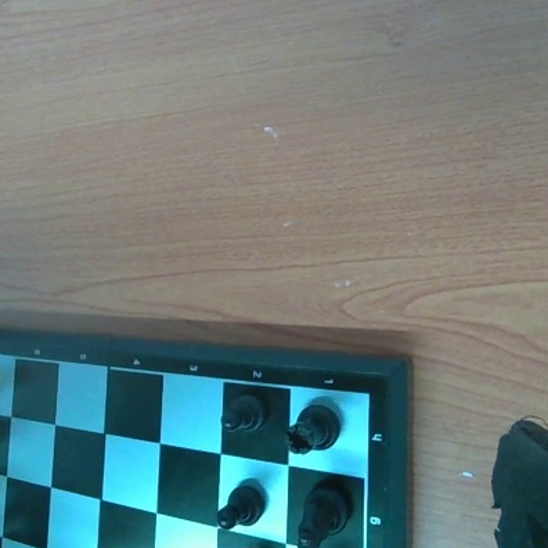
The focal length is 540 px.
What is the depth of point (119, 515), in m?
0.258
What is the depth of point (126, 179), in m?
0.297
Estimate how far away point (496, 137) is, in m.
0.219
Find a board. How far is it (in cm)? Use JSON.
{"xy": [112, 464], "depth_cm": 26.3}
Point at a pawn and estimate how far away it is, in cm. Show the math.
Position in the image: (244, 508)
Endpoints: (229, 500), (258, 519)
Apparent span = √((258 − 229)² + (519 − 500)²) = 35 px
Physical span ≈ 1.4 cm
Distance = focal length × physical span ÷ apparent span = 540 × 1.4 ÷ 35 = 21.6 cm
